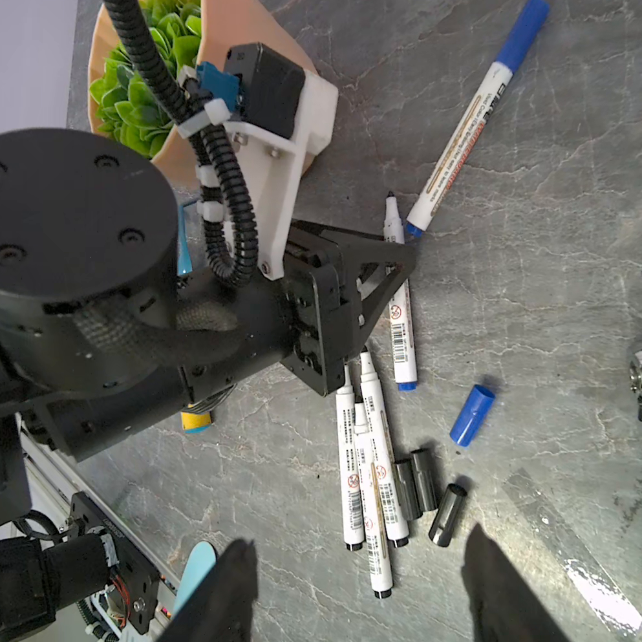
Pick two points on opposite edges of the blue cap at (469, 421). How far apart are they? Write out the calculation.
Actual size ~ 3.6 cm
Endpoints: (458, 445), (486, 388)
Size in pixels = sqrt((486 - 458)**2 + (445 - 388)**2) = 64 px
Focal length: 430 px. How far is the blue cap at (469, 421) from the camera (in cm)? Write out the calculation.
Distance = focal length * actual size / size in pixels = 430 * 3.6 / 64 = 24.2 cm
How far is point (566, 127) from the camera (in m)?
0.238
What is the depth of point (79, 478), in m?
0.580
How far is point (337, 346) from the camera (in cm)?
21.5
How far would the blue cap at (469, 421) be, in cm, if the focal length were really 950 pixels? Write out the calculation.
Distance = focal length * actual size / size in pixels = 950 * 3.6 / 64 = 53.4 cm
